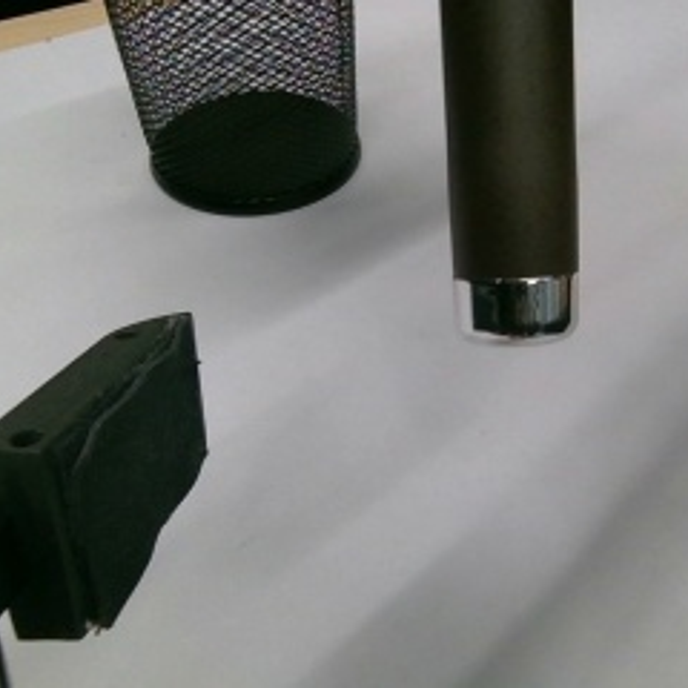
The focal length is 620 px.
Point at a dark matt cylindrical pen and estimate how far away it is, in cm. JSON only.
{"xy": [508, 35], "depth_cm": 8.2}
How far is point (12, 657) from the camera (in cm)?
11.7
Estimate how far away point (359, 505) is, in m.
0.15
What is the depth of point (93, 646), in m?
0.13
